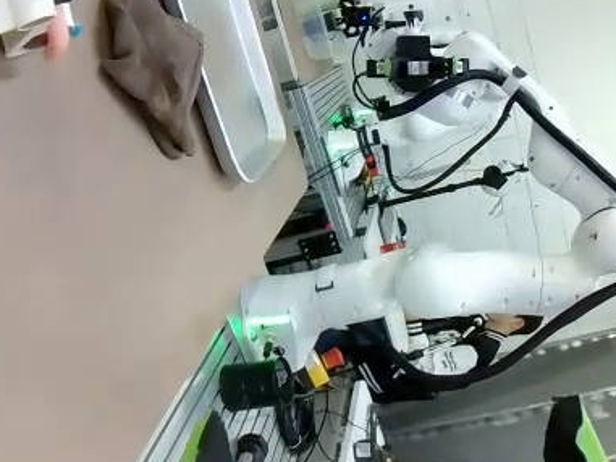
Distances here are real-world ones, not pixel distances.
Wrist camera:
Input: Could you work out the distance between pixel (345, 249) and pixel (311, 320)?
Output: About 1.242 metres, straight-line.
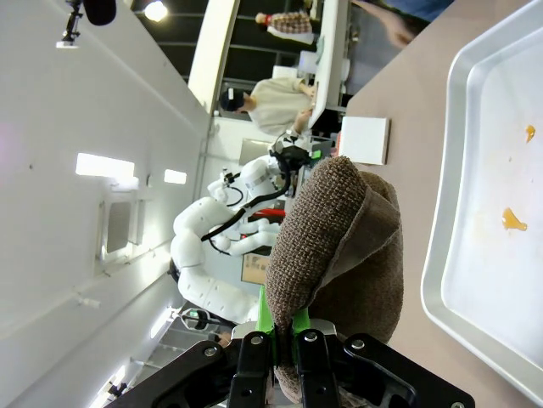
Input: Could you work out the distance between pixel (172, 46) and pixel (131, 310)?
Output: About 4.226 metres, straight-line.
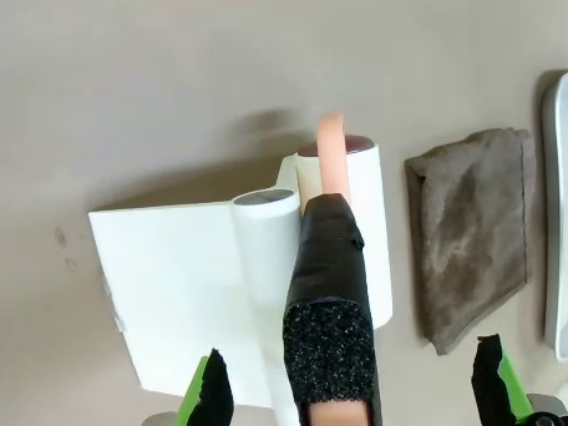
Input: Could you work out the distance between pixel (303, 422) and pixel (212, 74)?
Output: About 0.186 metres, straight-line.
